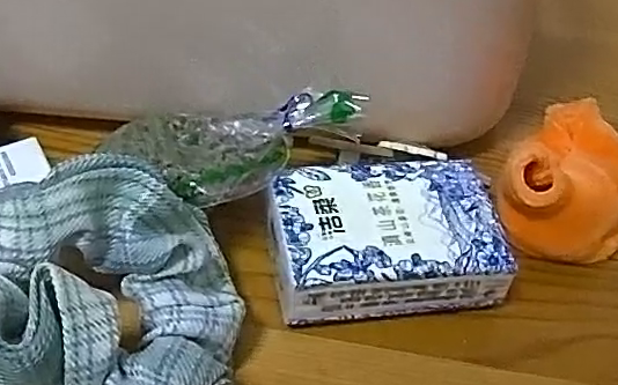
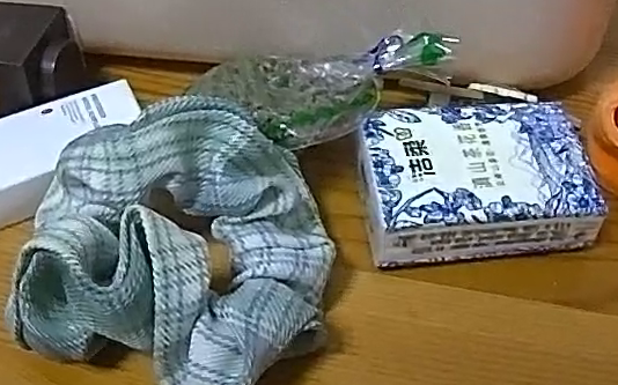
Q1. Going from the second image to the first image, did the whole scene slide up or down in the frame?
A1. down

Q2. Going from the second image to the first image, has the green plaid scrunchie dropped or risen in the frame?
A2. dropped

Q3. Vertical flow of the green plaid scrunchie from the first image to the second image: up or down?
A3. up

